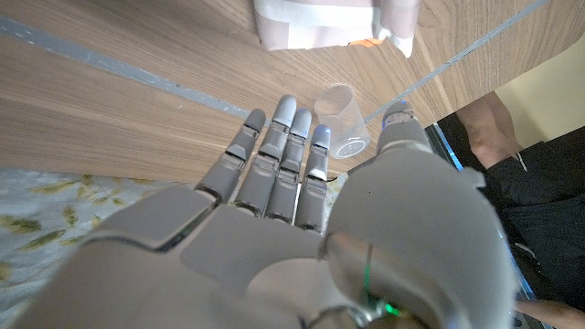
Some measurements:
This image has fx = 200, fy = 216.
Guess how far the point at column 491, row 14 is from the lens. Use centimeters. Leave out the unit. 28.6
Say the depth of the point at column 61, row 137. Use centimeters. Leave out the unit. 28.8
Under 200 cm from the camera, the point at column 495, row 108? yes
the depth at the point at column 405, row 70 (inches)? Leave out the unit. 13.5
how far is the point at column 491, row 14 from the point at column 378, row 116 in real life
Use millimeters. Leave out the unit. 207
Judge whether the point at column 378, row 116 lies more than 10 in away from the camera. yes
